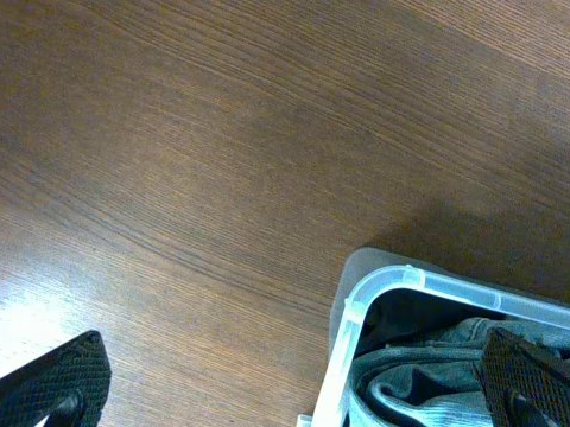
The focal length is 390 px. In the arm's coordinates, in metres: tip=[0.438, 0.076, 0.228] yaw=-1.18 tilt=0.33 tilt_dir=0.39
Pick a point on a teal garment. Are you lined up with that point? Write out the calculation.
Teal garment: pixel (413, 383)
Going straight down, the gripper lands at: (297, 218)
Error right in the image ≈ 0.067 m
Error up in the image ≈ -0.076 m
Image right, in the arm's axes = (cos(yaw), sin(yaw)) = (cos(-1.18), sin(-1.18)) = (0.381, -0.925)
Image up, in the arm's axes = (-sin(yaw), cos(yaw)) = (0.925, 0.381)
Move = error right · image right + error up · image up = 0.067 · (0.381, -0.925) + (-0.076) · (0.925, 0.381) = (-0.045, -0.091) m
Goal = tip + move = (0.438, 0.076) + (-0.045, -0.091) = (0.393, -0.015) m
Length of the move = √((-0.045)² + (-0.091)²) = 0.102 m
Lined up (within 0.02 m)? 0.102 ≥ 0.02, so no
